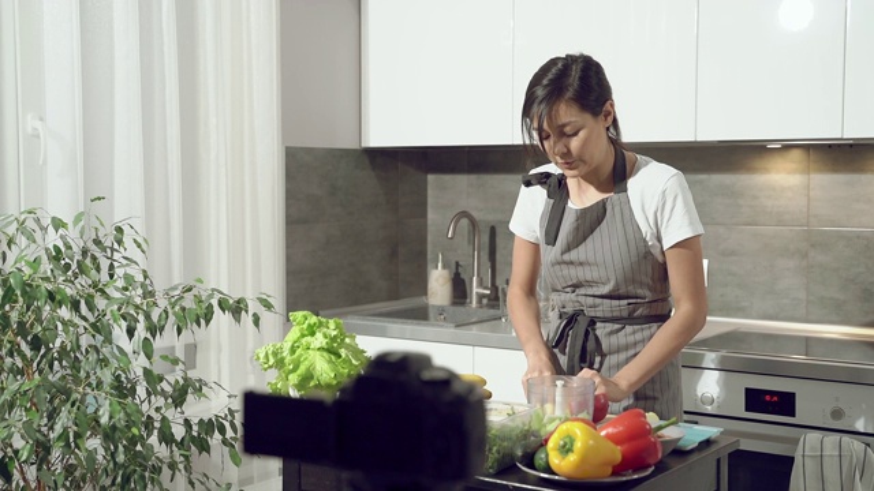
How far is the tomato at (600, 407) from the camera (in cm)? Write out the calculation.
Opposite edges: (602, 394), (599, 422)
Real span ≈ 4.7 cm
Span in pixels = √((602 - 599)² + (422 - 394)²) = 28 px
Focal length ≈ 1050 px
Depth = focal length · real span / span in pixels = 1050 · 4.7 / 28 = 176.2 cm
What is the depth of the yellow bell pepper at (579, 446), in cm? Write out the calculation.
Opposite edges: (546, 450), (621, 451)
Real span ≈ 10.5 cm
Span in pixels = √((621 - 546)² + (451 - 450)²) = 75 px
Depth = focal length · real span / span in pixels = 1050 · 10.5 / 75 = 147.0 cm
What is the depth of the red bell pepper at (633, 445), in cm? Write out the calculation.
Opposite edges: (621, 413), (640, 469)
Real span ≈ 8.5 cm
Span in pixels = √((640 - 621)² + (469 - 413)²) = 59 px
Depth = focal length · real span / span in pixels = 1050 · 8.5 / 59 = 151.3 cm
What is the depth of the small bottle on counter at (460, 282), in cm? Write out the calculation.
Opposite edges: (458, 260), (460, 304)
Real span ≈ 16.9 cm
Span in pixels = √((460 - 458)² + (304 - 260)²) = 44 px
Depth = focal length · real span / span in pixels = 1050 · 16.9 / 44 = 403.3 cm
